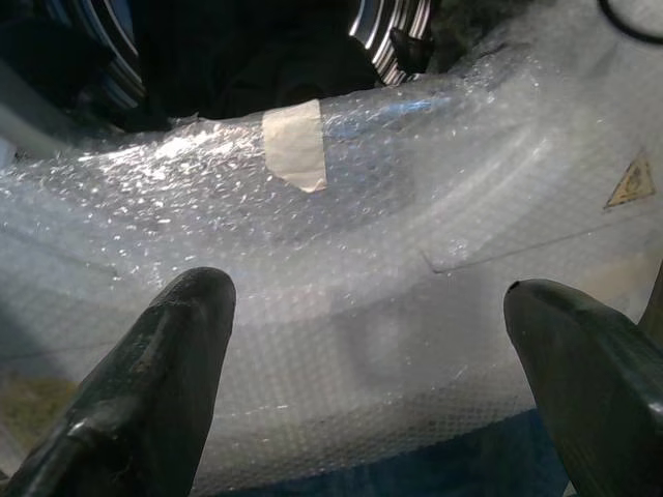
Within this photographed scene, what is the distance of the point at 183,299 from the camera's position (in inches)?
3.05

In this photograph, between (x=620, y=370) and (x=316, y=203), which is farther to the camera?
(x=316, y=203)

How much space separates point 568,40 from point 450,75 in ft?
0.22

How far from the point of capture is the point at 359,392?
316mm

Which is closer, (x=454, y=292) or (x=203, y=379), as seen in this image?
(x=203, y=379)

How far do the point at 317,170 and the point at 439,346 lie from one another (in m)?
0.16

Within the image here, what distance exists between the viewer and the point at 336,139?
0.780ft

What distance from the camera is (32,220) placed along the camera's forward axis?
0.23 meters

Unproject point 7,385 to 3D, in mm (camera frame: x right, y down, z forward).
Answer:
(-216, 89, 276)

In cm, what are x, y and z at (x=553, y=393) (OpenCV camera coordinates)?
(4.3, 2.8, 8.2)

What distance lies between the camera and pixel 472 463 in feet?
1.29

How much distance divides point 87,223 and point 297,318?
0.447ft

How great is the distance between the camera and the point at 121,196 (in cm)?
23.4

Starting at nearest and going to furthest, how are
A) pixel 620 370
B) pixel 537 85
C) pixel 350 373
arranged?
pixel 620 370 → pixel 537 85 → pixel 350 373

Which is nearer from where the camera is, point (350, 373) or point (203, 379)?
point (203, 379)

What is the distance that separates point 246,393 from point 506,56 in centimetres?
27.7

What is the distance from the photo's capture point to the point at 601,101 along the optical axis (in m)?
0.25

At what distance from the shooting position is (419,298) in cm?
28.7

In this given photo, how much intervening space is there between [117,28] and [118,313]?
13.34 inches

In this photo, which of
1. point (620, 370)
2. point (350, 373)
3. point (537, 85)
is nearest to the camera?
point (620, 370)

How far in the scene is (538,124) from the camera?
0.26 meters

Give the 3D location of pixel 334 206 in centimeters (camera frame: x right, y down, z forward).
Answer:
(0.0, -2.6, 25.0)

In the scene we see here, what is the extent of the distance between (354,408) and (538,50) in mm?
271
